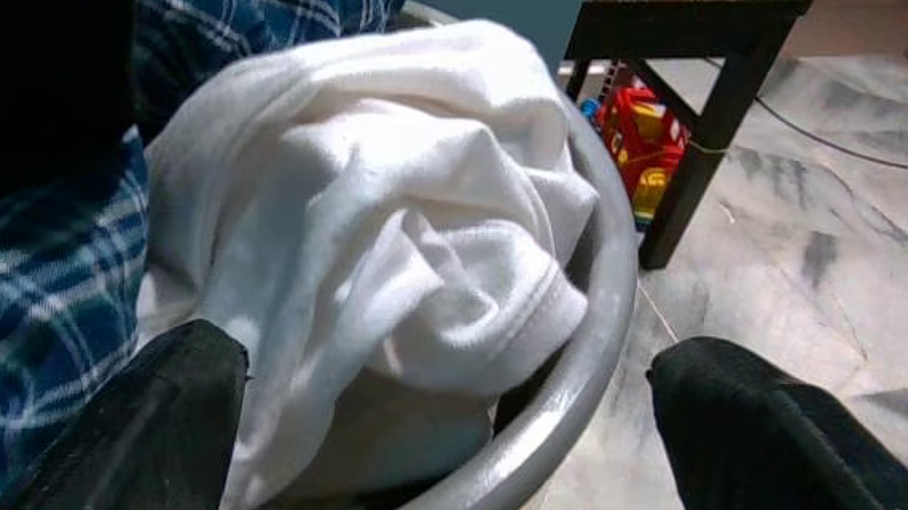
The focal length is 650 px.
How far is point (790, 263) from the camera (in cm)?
106.4
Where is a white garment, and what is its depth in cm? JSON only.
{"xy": [399, 192], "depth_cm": 13.4}
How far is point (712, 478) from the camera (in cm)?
8.6
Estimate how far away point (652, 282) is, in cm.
101.5
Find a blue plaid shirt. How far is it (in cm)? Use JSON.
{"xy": [16, 290], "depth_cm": 11.4}
